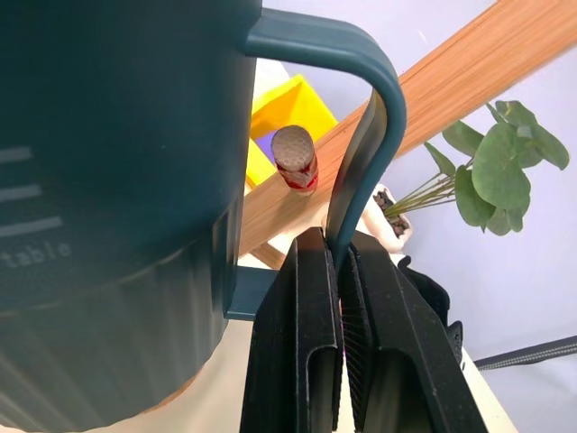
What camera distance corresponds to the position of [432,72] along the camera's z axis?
112 millimetres

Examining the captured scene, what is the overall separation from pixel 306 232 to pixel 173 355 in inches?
1.87

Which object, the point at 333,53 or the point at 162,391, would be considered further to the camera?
the point at 162,391

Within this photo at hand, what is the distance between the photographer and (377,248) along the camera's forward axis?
79 mm

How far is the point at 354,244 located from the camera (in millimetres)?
80

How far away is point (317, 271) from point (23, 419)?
8.4 centimetres

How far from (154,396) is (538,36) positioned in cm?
15.1

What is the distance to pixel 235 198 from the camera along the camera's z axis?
0.082 metres

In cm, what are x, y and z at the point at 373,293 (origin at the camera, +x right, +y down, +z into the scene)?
(1.7, 1.5, 6.7)

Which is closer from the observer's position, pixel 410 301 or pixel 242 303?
pixel 410 301

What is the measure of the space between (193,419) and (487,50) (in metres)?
0.270

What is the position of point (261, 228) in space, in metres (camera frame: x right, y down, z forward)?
(-0.010, 0.005, 0.151)

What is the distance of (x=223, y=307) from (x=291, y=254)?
0.035m

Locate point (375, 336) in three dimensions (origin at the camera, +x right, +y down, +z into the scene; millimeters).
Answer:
(16, 21, 60)

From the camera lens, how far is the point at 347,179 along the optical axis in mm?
79

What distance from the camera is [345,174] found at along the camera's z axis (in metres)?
0.082

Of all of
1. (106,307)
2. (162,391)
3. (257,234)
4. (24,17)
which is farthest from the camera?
(257,234)

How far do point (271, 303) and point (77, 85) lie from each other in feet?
0.157

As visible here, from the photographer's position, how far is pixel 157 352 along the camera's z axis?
87 millimetres

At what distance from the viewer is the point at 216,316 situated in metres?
0.100

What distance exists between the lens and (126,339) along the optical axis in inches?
3.06

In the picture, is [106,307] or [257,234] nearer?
[106,307]

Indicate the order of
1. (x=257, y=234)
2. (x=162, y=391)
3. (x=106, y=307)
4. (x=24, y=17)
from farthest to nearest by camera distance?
(x=257, y=234) → (x=162, y=391) → (x=106, y=307) → (x=24, y=17)
